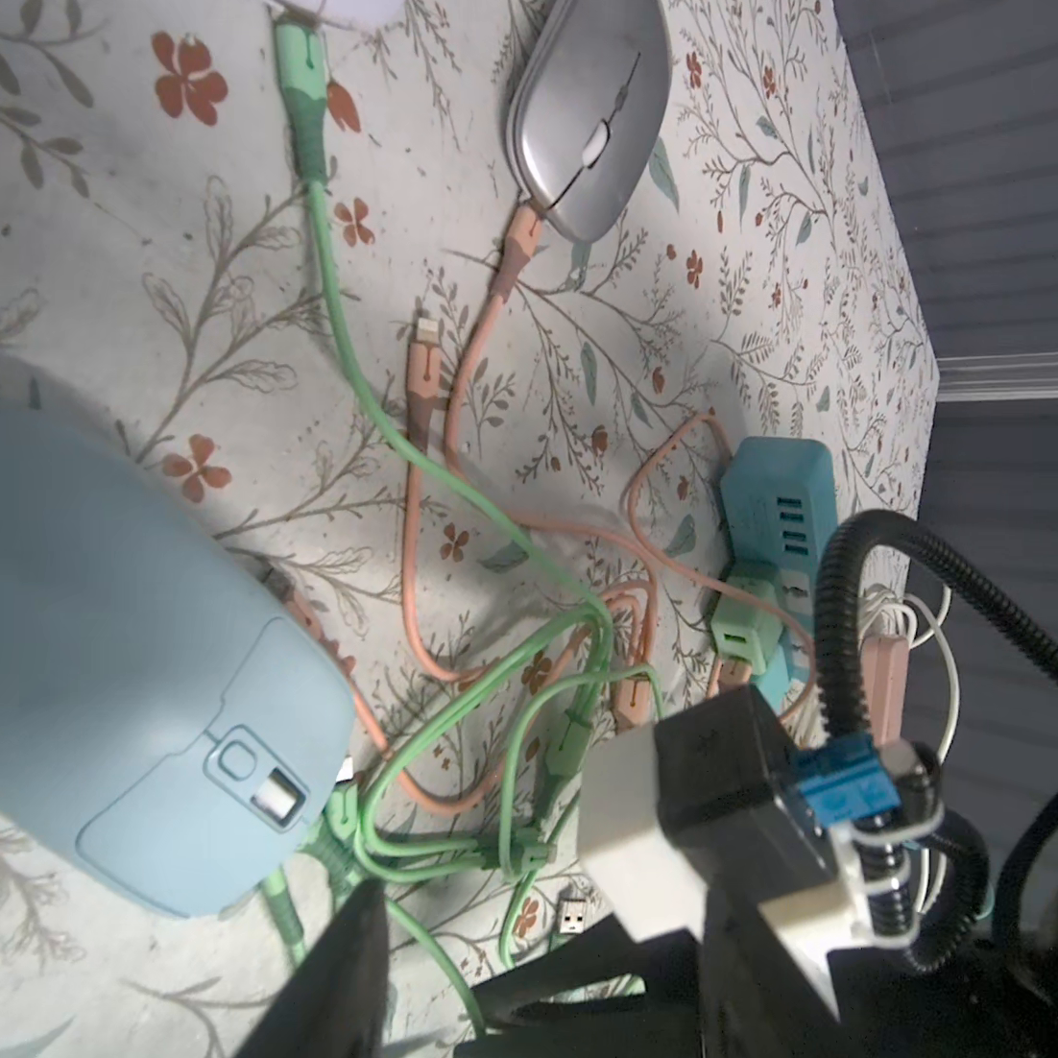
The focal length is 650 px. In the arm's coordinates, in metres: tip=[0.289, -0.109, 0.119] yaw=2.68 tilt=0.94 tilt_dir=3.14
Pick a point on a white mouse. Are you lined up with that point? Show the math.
White mouse: pixel (346, 5)
Going straight down, the gripper lands at: (306, 778)
Error right in the picture: about 0.028 m
Error up in the picture: about 0.161 m
Picture right, in the arm's axes = (cos(yaw), sin(yaw)) = (cos(2.68), sin(2.68)) = (-0.895, 0.445)
Picture up, in the arm's axes = (-sin(yaw), cos(yaw)) = (-0.445, -0.895)
Move = error right * picture right + error up * picture up = 0.028 * (-0.895, 0.445) + 0.161 * (-0.445, -0.895) = (-0.097, -0.132) m
Target = tip + move = (0.289, -0.109) + (-0.097, -0.132) = (0.192, -0.241) m
Distance to move = sqrt((-0.097)^2 + (-0.132)^2) = 0.164 m
Lined up (within 0.02 m)? 0.164 >= 0.02, so no
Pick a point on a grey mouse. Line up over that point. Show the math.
Grey mouse: pixel (589, 105)
Going straight down, the gripper lands at: (306, 778)
Error right in the picture: about 0.114 m
Error up in the picture: about 0.171 m
Picture right, in the arm's axes = (cos(yaw), sin(yaw)) = (cos(2.68), sin(2.68)) = (-0.895, 0.445)
Picture up, in the arm's axes = (-sin(yaw), cos(yaw)) = (-0.445, -0.895)
Move = error right * picture right + error up * picture up = 0.114 * (-0.895, 0.445) + 0.171 * (-0.445, -0.895) = (-0.178, -0.102) m
Target = tip + move = (0.289, -0.109) + (-0.178, -0.102) = (0.111, -0.211) m
Distance to move = sqrt((-0.178)^2 + (-0.102)^2) = 0.205 m
Lined up already (within 0.02 m)? 0.205 >= 0.02, so no
